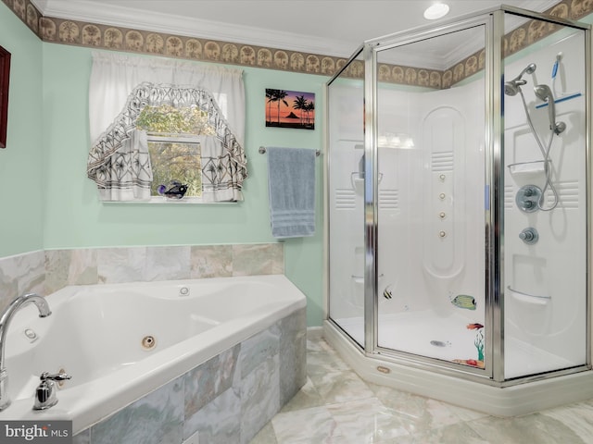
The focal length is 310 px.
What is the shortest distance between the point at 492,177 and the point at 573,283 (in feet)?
2.83

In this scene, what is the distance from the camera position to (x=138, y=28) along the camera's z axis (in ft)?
7.23

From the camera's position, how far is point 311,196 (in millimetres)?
2490

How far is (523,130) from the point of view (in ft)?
5.90

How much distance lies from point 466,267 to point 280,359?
1.35m

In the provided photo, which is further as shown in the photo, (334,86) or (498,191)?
(334,86)

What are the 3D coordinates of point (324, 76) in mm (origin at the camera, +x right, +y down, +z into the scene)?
(234, -1209, 2584)

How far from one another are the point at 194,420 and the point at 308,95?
2292 mm

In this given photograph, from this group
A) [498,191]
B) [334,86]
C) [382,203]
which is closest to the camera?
[498,191]

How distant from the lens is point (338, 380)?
1.90 m

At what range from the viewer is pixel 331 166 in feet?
8.32

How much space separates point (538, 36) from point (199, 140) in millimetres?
2162

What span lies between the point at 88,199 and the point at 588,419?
3140 millimetres

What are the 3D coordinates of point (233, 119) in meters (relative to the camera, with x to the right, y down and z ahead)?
(-0.48, -0.77, 2.35)

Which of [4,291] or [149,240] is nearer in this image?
[4,291]

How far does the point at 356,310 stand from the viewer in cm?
217

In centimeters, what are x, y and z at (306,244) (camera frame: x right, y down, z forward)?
(8, 19, 258)

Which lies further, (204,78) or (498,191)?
(204,78)

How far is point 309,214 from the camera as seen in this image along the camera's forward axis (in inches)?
97.6

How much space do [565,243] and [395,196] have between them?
988 millimetres

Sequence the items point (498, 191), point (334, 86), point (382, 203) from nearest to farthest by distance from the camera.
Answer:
point (498, 191)
point (382, 203)
point (334, 86)

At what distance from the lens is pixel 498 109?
5.12 feet

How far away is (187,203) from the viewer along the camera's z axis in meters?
2.31
